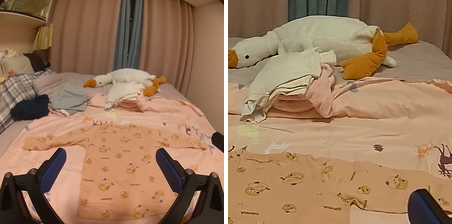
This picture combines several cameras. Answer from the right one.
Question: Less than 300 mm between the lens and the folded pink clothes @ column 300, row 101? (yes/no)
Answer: no

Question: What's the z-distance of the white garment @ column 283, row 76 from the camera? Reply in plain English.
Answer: About 721 mm.

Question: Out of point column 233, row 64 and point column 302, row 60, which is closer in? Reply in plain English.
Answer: Point column 302, row 60 sits closer.

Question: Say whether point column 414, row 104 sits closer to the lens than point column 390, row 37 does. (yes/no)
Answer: yes

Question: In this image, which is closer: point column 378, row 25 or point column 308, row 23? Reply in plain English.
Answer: I'd say point column 308, row 23.

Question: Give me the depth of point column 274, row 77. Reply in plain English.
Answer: Looks like 736 mm.

